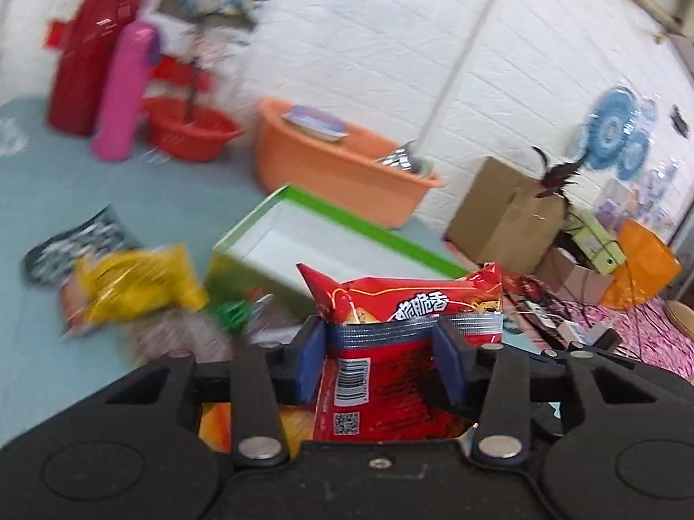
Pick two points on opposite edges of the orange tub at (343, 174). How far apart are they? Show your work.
Actual size ≈ 28.4 cm
Edge pixels: (257, 139), (422, 197)
Size in pixels = √((422 − 257)² + (197 − 139)²) = 175 px
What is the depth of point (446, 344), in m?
0.120
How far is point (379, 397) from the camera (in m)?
0.141
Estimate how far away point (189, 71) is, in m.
0.586
